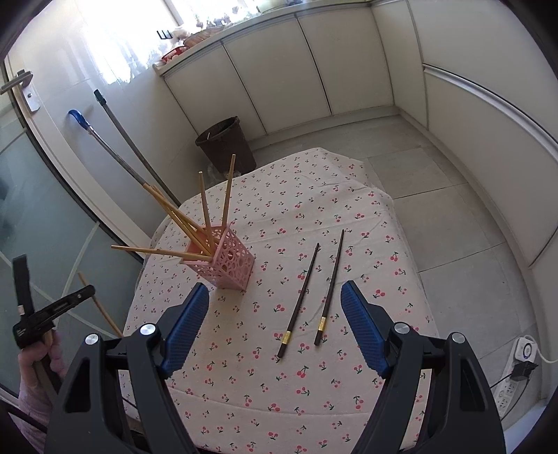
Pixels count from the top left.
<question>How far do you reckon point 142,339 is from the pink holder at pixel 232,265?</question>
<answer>10.8in</answer>
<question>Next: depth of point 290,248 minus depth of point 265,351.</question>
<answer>4.2in</answer>
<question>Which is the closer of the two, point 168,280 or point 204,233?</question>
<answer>point 204,233</answer>
